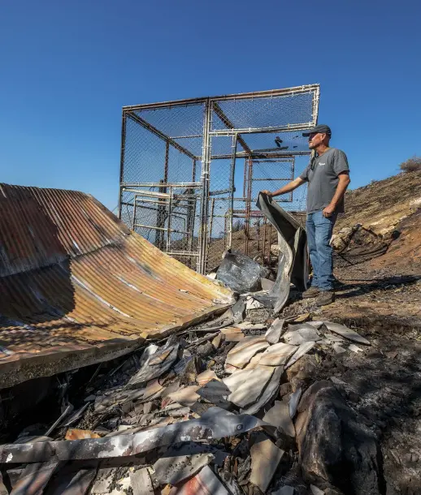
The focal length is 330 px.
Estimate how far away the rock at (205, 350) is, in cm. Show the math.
Edges: (197, 354), (213, 346)
True size ≈ 18.0 cm
Size in pixels = √((213 − 197)² + (354 − 346)²) = 18 px
Distance from the camera = focal length × true size / size in pixels = 330 × 18.0 / 18 = 330.0 cm
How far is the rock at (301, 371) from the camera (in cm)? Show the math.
Edges: (304, 355), (304, 388)
True size ≈ 23.0 cm
Size in pixels = 388 − 355 = 33 px
Distance from the camera = focal length × true size / size in pixels = 330 × 23.0 / 33 = 230.0 cm
